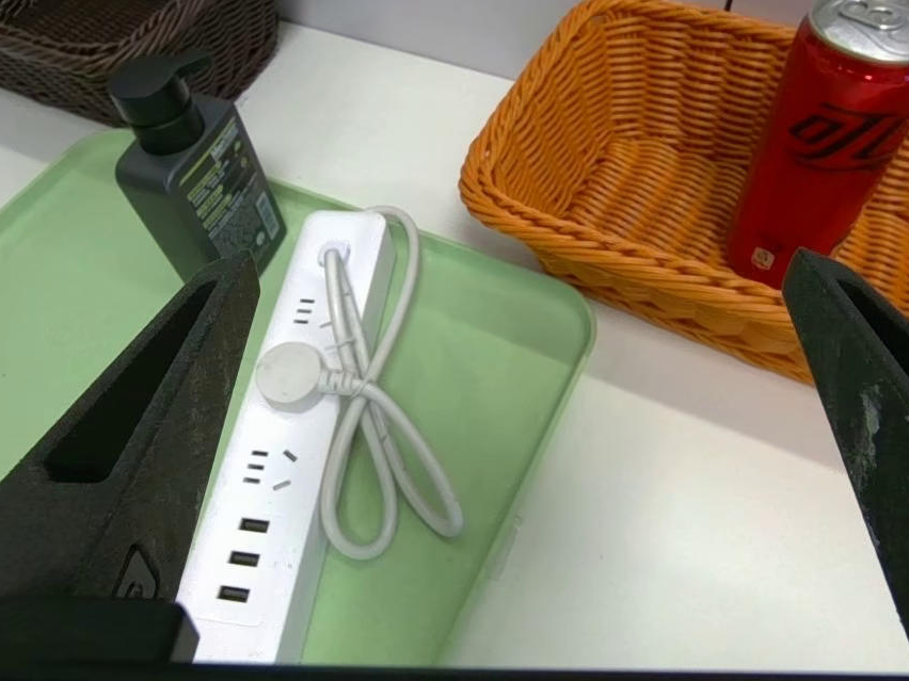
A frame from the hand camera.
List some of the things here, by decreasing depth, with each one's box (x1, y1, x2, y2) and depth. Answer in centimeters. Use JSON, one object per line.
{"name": "black pump bottle", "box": [108, 51, 285, 281], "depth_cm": 33.2}
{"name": "white power strip", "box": [177, 212, 395, 663], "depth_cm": 28.1}

